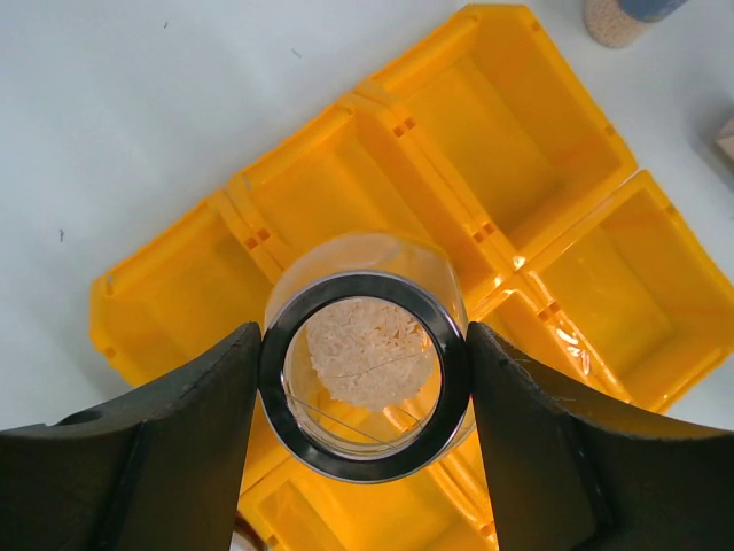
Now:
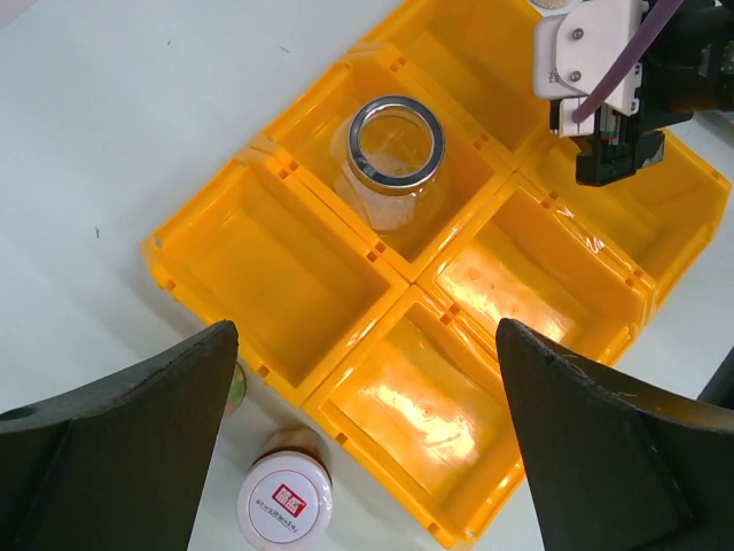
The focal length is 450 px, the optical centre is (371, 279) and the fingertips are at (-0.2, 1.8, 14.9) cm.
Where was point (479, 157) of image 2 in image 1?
[479, 252]
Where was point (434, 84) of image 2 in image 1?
[441, 157]
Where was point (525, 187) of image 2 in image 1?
[525, 292]
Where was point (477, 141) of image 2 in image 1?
[479, 233]
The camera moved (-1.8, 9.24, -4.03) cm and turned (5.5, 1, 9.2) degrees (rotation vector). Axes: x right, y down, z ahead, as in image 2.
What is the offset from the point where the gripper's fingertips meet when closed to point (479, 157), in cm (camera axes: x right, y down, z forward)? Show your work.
Same point in image 1: (479, 252)
Lens distortion: small
Corrected for the turn = (479, 252) rotated by (-5.5, -1, -9.2) degrees = (468, 279)
Parallax in y = 279 - 157 = 122 px
Pixels from centre = 279 - 279 = 0 px
Depth = (focal length · move down - pixels from centre · move ahead) / parallax = (450 · 9.24 - 0 · (-4.03)) / 122 = (4158 - 0) / 122 = 4158 / 122 = 34.1 cm
Right of the camera = (x - centre x) · depth / focal length = (479 - 371) · 34.1 / 450 = 8.2 cm
Down from the camera = (y - centre y) · depth / focal length = (157 - 279) · 34.1 / 450 = -9.2 cm
From the fingertips = (right, down, depth) - fingertips = (8.2, -9.2, 34.1) - (-0.2, 1.8, 14.9) = (8.4, -11.0, 19.2) cm
If I closed now, would that point be between the fingertips? no
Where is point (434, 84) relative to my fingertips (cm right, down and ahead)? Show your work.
Same point in image 1: (441, 157)
Lens distortion: small
Corrected for the turn = (441, 157) rotated by (-5.5, -1, -9.2) degrees = (415, 194)
Parallax in y = 194 - 84 = 110 px
Pixels from centre = 194 - 279 = -85 px
Depth = (focal length · move down - pixels from centre · move ahead) / parallax = (450 · 9.24 - (-85) · (-4.03)) / 110 = (4158 - 342.55) / 110 = 3815.45 / 110 = 34.7 cm
Right of the camera = (x - centre x) · depth / focal length = (434 - 371) · 34.7 / 450 = 4.9 cm
Down from the camera = (y - centre y) · depth / focal length = (84 - 279) · 34.7 / 450 = -15.0 cm
From the fingertips = (right, down, depth) - fingertips = (4.9, -15.0, 34.7) - (-0.2, 1.8, 14.9) = (5.1, -16.8, 19.8) cm
If I closed now, would that point be between the fingertips? no
